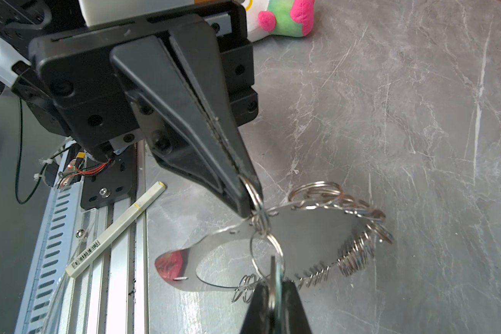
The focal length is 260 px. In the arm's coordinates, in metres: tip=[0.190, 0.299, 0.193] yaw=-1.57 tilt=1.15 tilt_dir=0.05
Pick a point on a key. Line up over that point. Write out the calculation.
Key: pixel (276, 280)
Spot straight below the gripper: (277, 296)
Offset right in the image ~ 0.001 m
Offset up in the image ~ 0.001 m
Image right, in the arm's axes = (cos(yaw), sin(yaw)) = (cos(-1.57), sin(-1.57)) = (0.001, -1.000)
Image up, in the arm's axes = (-sin(yaw), cos(yaw)) = (1.000, 0.001)
Move = offset right * image right + offset up * image up = 0.001 * (0.001, -1.000) + 0.001 * (1.000, 0.001) = (0.001, -0.001) m
New position = tip + move = (0.190, 0.299) + (0.001, -0.001) = (0.191, 0.298) m
Length of the move = sqrt(0.001**2 + (-0.001)**2) = 0.001 m
Lined up before the move (within 0.02 m)? 0.001 < 0.02, so yes
